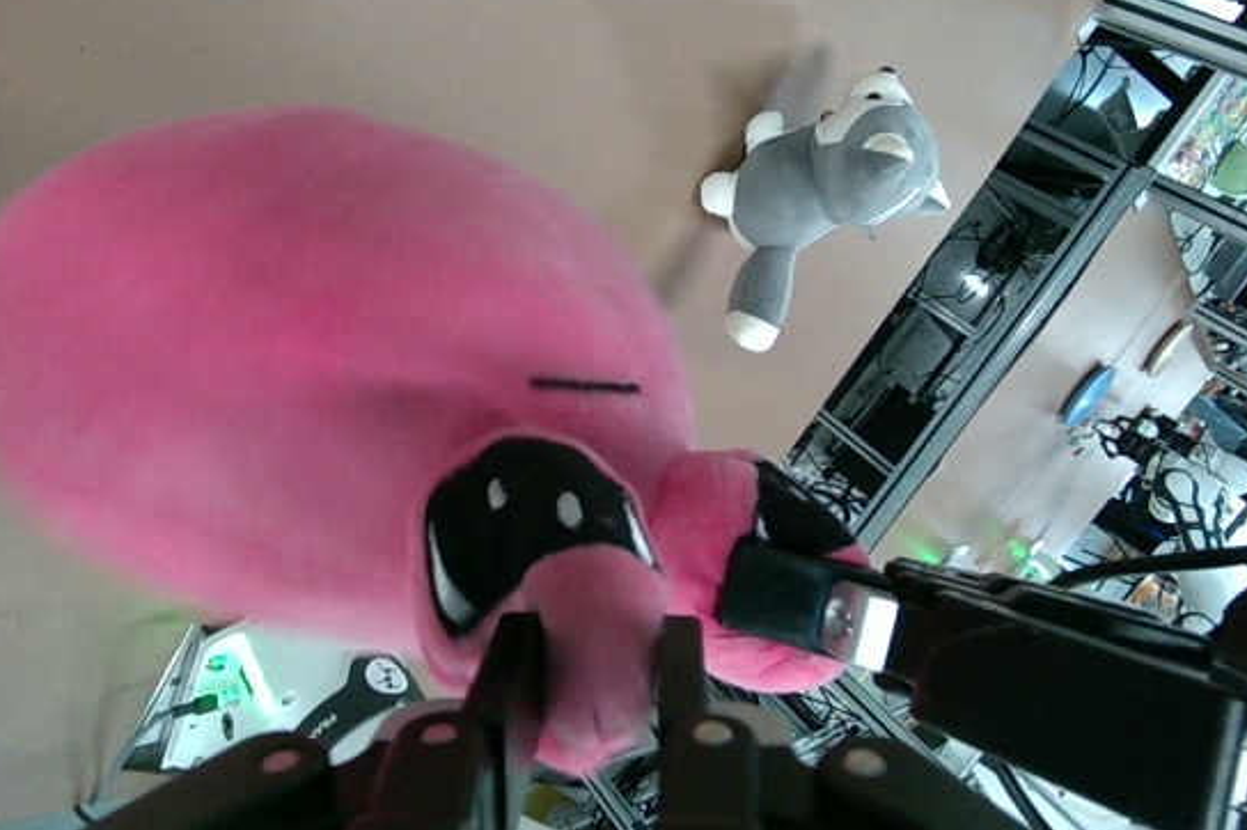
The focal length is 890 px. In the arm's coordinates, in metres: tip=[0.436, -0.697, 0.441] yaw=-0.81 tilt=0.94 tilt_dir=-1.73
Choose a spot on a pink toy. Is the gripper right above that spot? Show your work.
Pink toy: at (310, 365)
Where the gripper would land: (415, 475)
Error right in the picture ≈ -0.007 m
Error up in the picture ≈ 0.018 m
Picture right, in the arm's axes = (cos(yaw), sin(yaw)) = (cos(-0.81), sin(-0.81)) = (0.689, -0.724)
Picture up, in the arm's axes = (-sin(yaw), cos(yaw)) = (0.724, 0.689)
Move = error right · picture right + error up · picture up = -0.007 · (0.689, -0.724) + 0.018 · (0.724, 0.689) = (0.008, 0.017) m
Goal = tip + move = (0.436, -0.697) + (0.008, 0.017) = (0.444, -0.680) m
Distance to move = √(0.008² + 0.017²) = 0.019 m
Lined up (within 0.02 m)? 0.019 < 0.02, so yes
